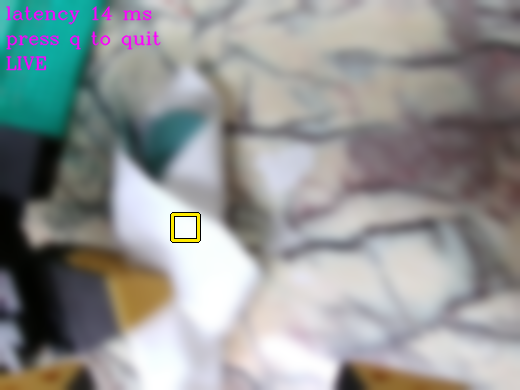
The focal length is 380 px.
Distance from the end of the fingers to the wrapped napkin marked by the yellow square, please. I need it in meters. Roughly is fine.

I estimate 0.11 m.

